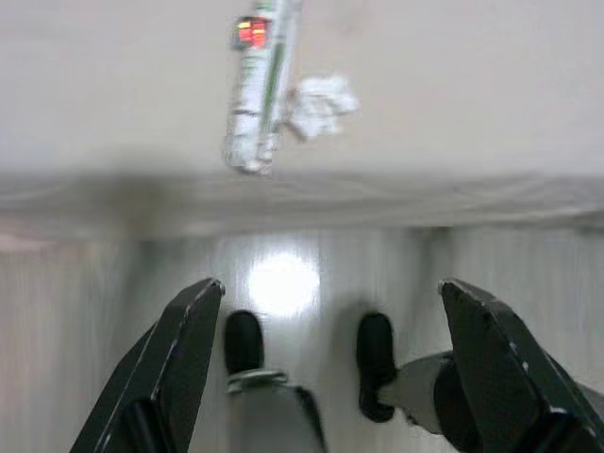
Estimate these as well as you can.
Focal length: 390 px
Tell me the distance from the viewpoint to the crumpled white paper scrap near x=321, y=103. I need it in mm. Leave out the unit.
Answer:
275
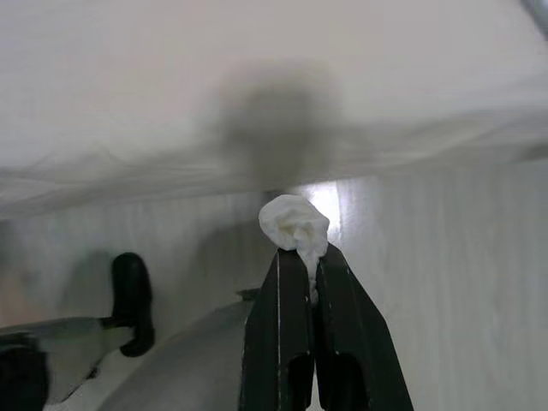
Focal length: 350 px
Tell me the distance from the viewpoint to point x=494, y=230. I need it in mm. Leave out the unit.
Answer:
619
